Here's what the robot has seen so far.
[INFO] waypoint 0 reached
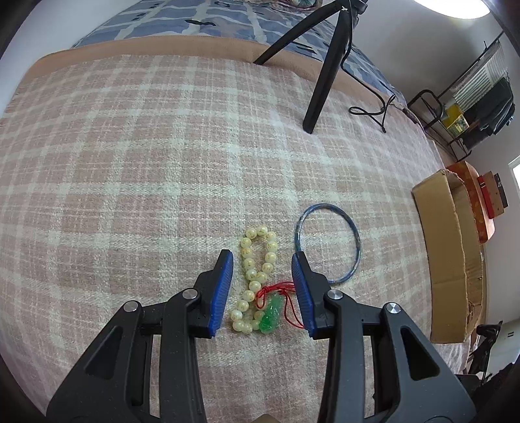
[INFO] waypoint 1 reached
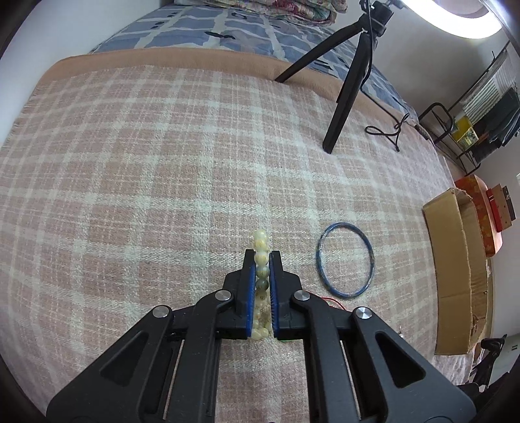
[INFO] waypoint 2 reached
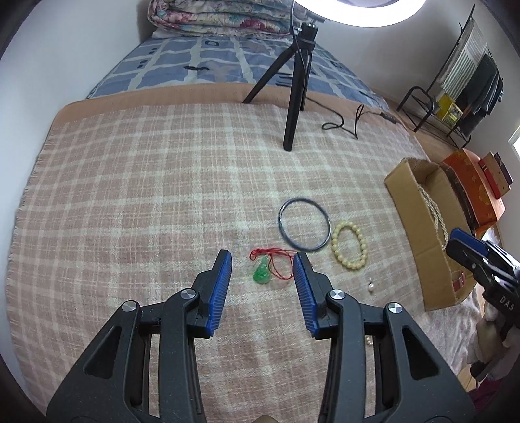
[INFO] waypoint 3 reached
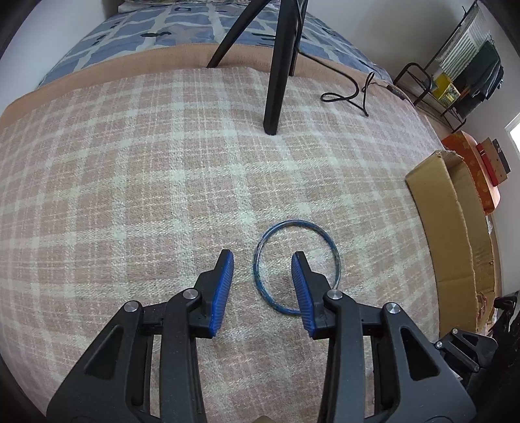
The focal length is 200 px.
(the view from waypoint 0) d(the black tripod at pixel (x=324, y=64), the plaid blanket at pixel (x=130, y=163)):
212 millimeters
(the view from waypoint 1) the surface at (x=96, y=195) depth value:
120 millimeters
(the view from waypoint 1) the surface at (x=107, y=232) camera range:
114 millimeters
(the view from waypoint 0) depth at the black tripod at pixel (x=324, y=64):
170 millimeters
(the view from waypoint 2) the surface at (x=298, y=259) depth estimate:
107 millimeters
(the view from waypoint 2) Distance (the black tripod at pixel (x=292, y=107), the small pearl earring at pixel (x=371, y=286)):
271 millimeters
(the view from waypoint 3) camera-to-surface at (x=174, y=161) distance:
146 millimeters
